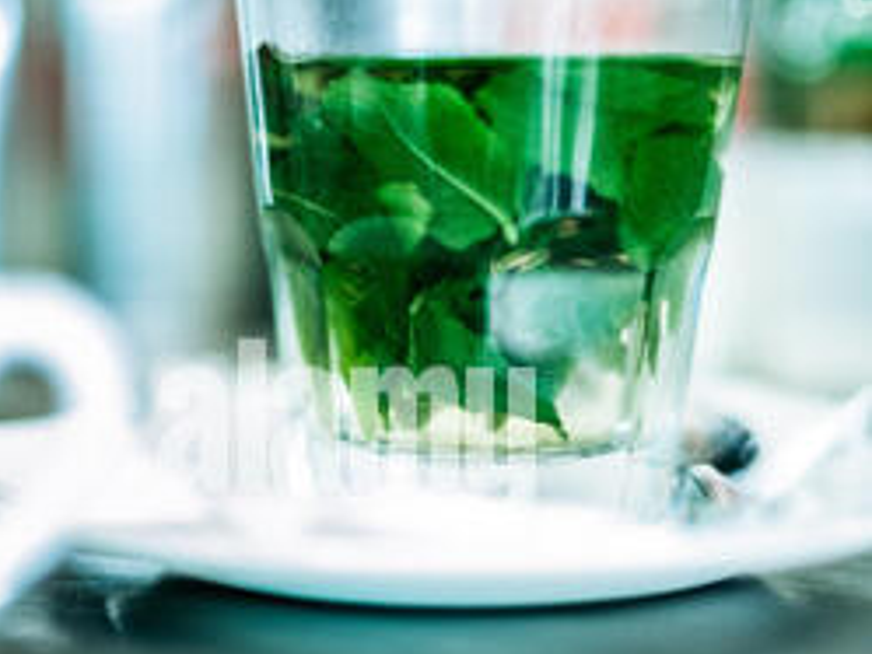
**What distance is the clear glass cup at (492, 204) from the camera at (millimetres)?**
498

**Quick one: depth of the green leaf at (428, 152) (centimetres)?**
49.7

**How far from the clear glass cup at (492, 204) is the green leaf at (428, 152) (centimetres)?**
1.4

